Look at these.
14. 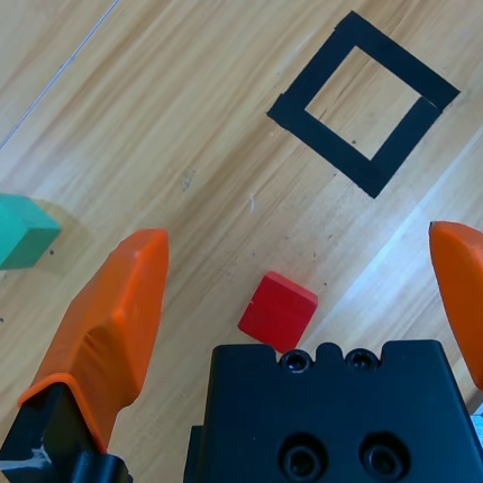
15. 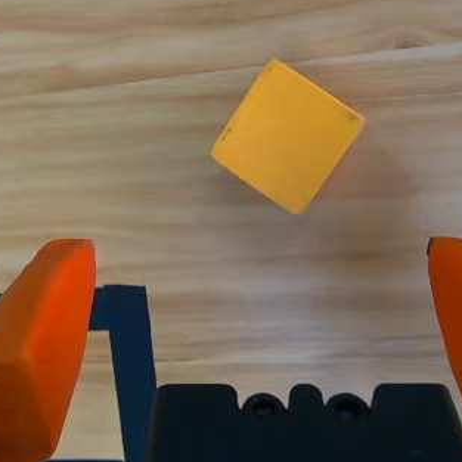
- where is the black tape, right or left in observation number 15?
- left
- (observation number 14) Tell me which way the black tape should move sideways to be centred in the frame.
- left
